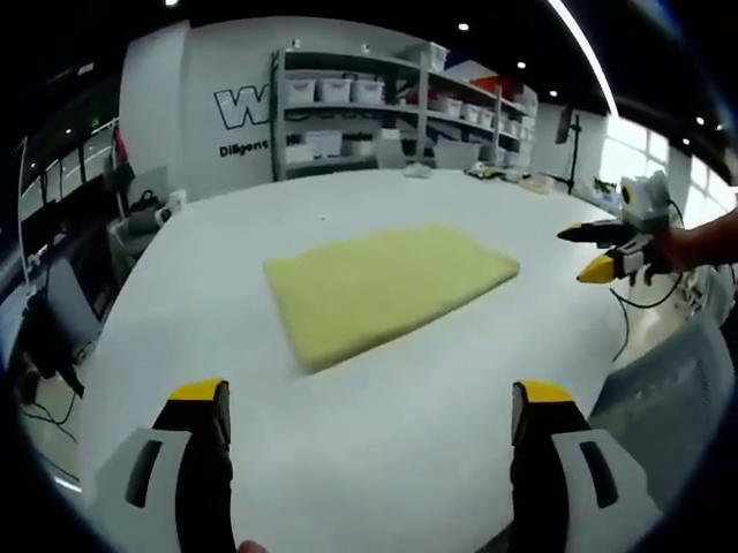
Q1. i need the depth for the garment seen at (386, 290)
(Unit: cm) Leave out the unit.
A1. 31.2

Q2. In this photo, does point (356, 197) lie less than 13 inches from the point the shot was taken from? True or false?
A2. false

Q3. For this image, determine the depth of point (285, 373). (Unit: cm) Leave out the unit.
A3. 20.5

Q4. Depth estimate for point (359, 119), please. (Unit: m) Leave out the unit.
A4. 2.511

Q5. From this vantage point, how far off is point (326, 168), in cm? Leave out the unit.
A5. 252.8

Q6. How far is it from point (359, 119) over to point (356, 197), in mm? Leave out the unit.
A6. 2444

